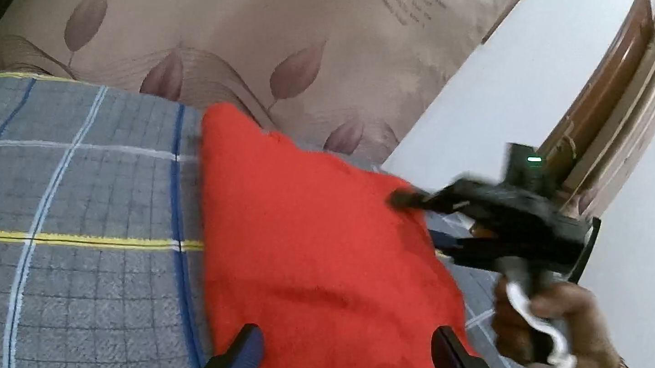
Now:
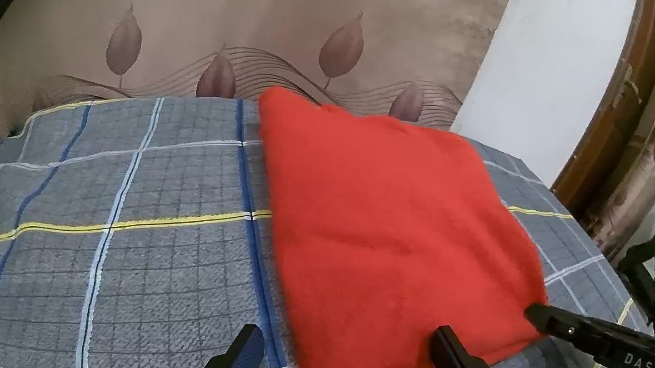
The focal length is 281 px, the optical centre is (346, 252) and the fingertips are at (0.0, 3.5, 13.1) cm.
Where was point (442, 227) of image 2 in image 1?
[382, 285]
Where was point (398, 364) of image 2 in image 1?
out of view
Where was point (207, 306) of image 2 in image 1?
[135, 348]
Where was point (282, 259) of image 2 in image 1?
[215, 302]
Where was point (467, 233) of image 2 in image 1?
[403, 293]
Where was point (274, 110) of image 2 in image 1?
[220, 128]
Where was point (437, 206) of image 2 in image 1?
[378, 262]
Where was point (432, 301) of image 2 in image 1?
[369, 363]
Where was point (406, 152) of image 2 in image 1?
[346, 198]
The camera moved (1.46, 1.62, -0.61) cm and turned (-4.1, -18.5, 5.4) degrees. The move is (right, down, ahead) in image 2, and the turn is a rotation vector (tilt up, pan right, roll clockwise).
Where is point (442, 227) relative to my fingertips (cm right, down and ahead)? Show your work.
Same point in image 1: (382, 285)
Lens distortion: too large to triangulate
Depth by eye ~ 17.0 cm
Right of the camera ~ 6.1 cm
Down from the camera ~ -1.6 cm
From the fingertips = (right, down, depth) - fingertips = (6.1, -1.6, 17.0) - (0.0, 3.5, 13.1) = (6.1, -5.1, 3.9) cm
Between the fingers? no
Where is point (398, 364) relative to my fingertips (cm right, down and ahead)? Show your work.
Same point in image 1: out of view, so can't triangulate
Depth by eye ~ 11.3 cm
Right of the camera ~ 2.2 cm
Down from the camera ~ 4.9 cm
From the fingertips = (right, down, depth) - fingertips = (2.2, 4.9, 11.3) - (0.0, 3.5, 13.1) = (2.2, 1.4, -1.8) cm
Between the fingers? maybe
